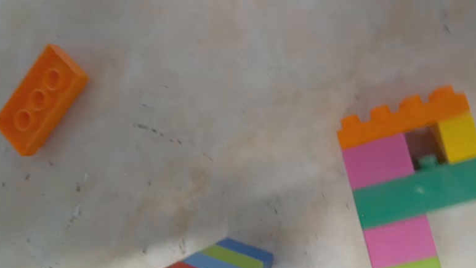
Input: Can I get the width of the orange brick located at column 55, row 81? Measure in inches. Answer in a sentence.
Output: To fit around the orange brick located at column 55, row 81, the fingers should spread 1.5in.
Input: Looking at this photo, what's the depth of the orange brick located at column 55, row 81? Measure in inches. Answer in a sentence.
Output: The camera is separated from the orange brick located at column 55, row 81 by 10.5in.
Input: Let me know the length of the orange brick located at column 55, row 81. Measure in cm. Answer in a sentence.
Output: The longest measurement of the orange brick located at column 55, row 81 is around 6.6cm.
